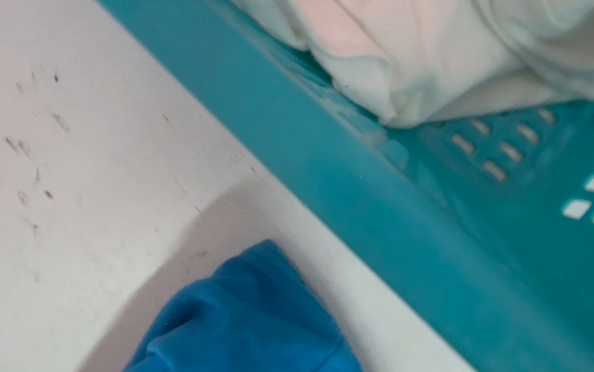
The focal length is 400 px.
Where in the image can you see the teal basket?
[591,312]

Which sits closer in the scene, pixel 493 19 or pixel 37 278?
pixel 493 19

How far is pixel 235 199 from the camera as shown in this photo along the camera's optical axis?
0.574ft

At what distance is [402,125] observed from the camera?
151 millimetres

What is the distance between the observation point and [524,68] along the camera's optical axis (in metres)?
0.149

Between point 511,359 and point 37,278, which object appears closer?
point 511,359

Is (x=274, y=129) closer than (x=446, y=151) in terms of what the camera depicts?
Yes

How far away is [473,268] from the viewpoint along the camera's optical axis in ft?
0.200

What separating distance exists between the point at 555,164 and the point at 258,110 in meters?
0.130

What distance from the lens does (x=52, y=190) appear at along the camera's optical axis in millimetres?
189

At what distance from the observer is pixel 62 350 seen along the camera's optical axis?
185 millimetres

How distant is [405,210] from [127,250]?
155mm

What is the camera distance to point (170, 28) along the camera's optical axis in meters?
0.069

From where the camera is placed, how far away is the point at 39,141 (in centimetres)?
19.2

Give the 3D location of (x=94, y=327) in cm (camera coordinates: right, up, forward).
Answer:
(-9.6, -6.2, 18.3)

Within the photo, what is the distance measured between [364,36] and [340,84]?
1.6 centimetres

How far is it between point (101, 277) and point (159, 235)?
3.5 centimetres

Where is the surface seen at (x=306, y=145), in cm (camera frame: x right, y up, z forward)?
(0.1, 0.6, 6.5)
